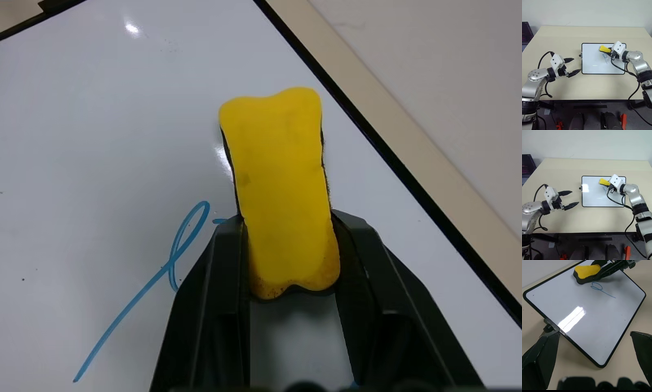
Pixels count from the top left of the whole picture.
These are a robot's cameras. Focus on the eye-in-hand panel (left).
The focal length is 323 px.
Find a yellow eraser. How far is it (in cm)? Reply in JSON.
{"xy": [281, 184], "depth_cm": 9.5}
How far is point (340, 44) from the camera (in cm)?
13.9
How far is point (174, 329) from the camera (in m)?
0.06
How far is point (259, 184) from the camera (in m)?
0.10
